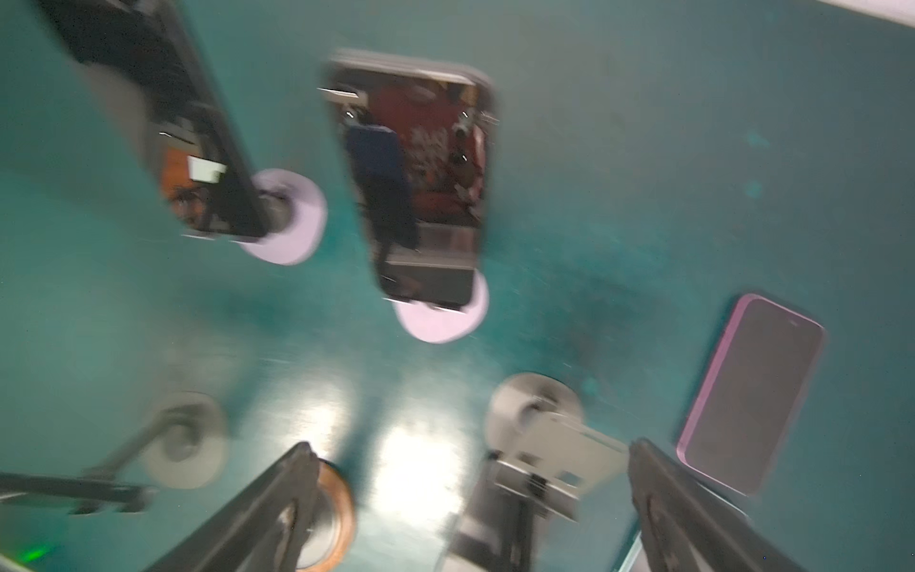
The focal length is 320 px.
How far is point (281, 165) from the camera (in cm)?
31.5
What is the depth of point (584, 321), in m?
0.288
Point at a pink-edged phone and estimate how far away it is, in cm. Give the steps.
Location: (754, 386)
Edge pixels: (713, 480), (788, 309)
Apparent span = sqrt((788 - 713)^2 + (480 - 309)^2) = 187 px
Real span ≈ 15.3 cm
Depth = focal length * real span / apparent span = 320 * 15.3 / 187 = 26.2 cm
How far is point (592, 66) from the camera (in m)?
0.301
